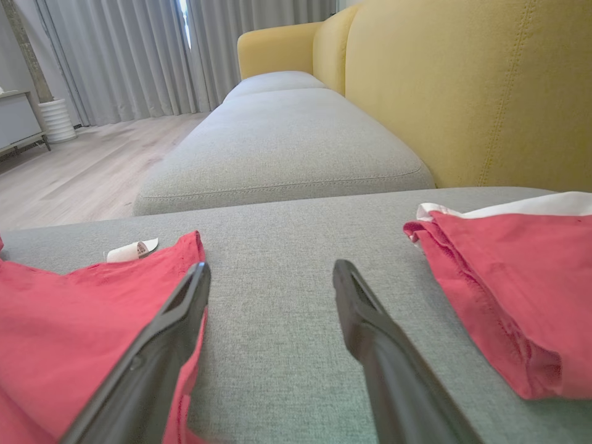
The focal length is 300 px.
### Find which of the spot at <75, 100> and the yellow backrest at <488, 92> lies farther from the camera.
spot at <75, 100>

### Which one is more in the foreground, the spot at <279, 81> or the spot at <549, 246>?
spot at <549, 246>

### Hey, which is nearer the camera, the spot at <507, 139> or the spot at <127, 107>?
spot at <507, 139>

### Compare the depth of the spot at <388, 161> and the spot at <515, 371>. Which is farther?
spot at <388, 161>

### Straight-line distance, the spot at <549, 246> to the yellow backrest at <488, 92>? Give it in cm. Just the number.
36.0

